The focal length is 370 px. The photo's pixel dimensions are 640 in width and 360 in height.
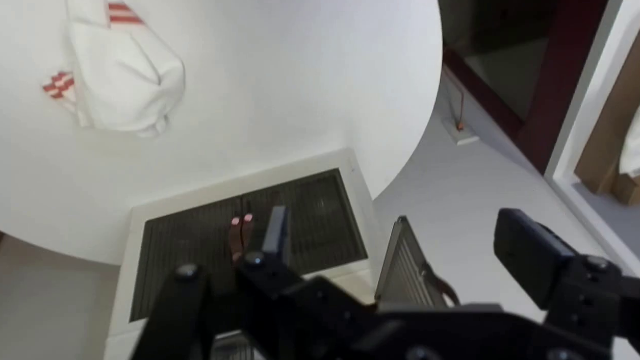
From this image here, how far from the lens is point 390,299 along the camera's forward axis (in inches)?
19.30

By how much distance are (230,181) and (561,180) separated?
736 mm

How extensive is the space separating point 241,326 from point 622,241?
0.91 m

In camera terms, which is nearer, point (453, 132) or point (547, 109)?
point (547, 109)

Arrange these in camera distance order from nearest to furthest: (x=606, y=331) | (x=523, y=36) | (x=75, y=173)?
(x=606, y=331) → (x=75, y=173) → (x=523, y=36)

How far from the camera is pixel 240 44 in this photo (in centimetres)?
51.8

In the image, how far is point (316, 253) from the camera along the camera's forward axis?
1.993ft

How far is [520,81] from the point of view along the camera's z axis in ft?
3.45

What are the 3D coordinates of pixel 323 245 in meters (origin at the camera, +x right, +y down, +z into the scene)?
(0.006, 0.108, 0.614)

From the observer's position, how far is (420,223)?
87.0 cm

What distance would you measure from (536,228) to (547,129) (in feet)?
2.66

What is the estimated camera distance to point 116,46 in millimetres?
474

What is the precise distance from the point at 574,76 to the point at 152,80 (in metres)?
0.74

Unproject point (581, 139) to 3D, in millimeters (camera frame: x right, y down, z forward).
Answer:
(544, -84, 779)

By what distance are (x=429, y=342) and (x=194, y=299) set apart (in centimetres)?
5.8

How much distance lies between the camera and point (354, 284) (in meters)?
0.56

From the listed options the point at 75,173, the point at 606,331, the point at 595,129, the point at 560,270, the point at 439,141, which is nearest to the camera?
the point at 606,331

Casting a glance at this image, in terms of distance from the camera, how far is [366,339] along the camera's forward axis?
7.8 centimetres

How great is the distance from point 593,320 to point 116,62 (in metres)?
0.54

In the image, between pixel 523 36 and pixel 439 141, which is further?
pixel 523 36

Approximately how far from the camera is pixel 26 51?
47.8 cm

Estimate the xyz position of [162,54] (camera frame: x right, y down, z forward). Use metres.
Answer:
(-0.210, -0.168, 0.500)
